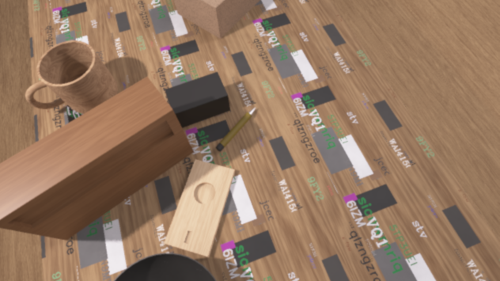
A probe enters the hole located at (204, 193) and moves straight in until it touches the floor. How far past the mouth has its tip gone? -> 0.7 cm
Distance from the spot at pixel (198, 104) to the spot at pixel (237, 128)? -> 7.1 cm
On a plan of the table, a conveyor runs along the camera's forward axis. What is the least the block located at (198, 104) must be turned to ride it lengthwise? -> 71°
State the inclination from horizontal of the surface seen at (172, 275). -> 47°
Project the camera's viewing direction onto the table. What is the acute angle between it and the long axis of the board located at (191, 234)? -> 18°
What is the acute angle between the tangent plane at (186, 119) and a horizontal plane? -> 90°
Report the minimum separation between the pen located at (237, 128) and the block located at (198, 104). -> 2.6 cm
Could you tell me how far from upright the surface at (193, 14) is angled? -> 0°
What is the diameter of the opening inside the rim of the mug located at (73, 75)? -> 7.9 cm
